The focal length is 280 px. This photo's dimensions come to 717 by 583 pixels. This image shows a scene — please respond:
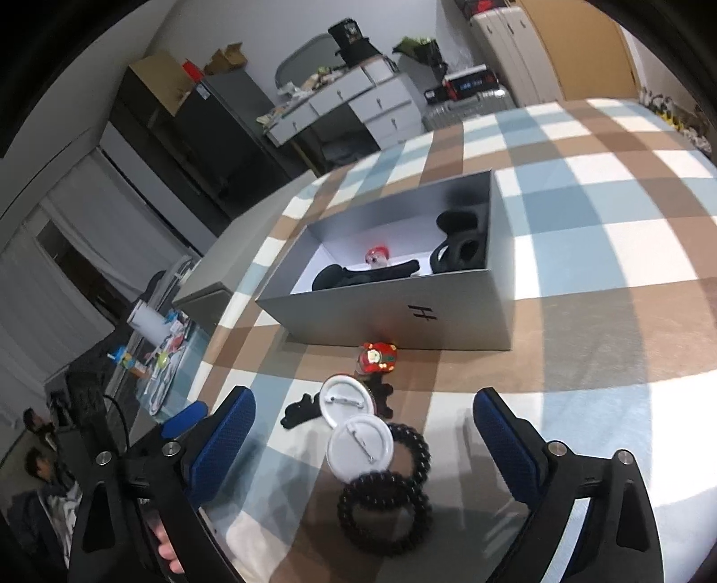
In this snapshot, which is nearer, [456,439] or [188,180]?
[456,439]

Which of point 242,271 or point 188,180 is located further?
point 188,180

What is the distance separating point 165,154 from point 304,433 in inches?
112.12

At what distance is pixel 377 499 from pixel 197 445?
0.097 meters

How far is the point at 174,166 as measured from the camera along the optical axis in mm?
1862

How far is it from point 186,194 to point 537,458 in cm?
301.0

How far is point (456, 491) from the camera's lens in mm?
109

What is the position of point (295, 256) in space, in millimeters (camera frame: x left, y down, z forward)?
(65, -50, 246)

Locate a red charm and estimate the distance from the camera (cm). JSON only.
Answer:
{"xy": [377, 358], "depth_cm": 17.3}

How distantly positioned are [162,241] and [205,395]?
3334mm

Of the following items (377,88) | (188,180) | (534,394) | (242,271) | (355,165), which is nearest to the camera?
(534,394)

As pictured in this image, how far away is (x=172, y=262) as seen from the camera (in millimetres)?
2702

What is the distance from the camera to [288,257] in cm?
24.0

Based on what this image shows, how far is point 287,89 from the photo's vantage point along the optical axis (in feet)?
4.297

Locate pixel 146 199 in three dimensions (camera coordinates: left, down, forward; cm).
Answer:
(248.3, -125.9, 219.4)

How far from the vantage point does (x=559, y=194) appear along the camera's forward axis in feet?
0.606

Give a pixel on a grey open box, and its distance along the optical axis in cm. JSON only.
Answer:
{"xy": [403, 310], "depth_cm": 14.6}

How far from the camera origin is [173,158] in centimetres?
178.4

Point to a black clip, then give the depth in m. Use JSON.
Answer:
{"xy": [305, 411], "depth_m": 0.187}

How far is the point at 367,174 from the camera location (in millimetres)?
473
